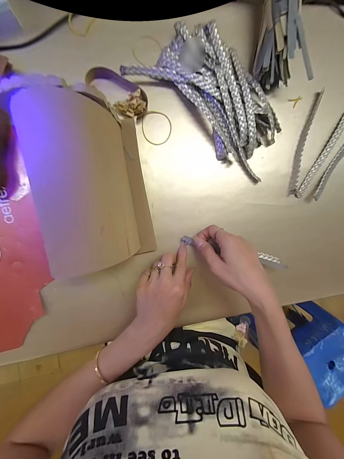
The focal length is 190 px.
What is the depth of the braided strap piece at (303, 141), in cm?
34.3
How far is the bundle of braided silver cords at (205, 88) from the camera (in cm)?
30.8
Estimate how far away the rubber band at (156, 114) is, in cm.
31.0
